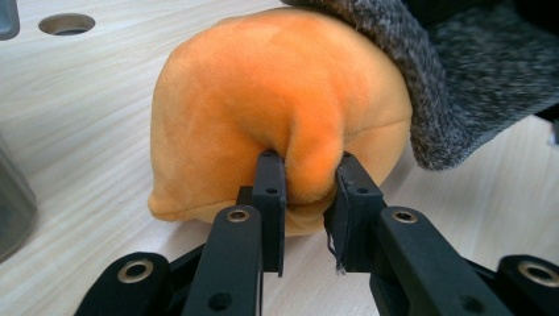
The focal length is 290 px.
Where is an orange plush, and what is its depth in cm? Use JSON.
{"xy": [280, 83], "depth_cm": 8.4}
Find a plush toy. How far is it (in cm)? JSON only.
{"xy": [303, 82], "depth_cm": 8.4}
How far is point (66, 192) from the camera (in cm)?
17.0
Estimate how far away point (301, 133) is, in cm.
8.4
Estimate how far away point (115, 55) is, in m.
0.267
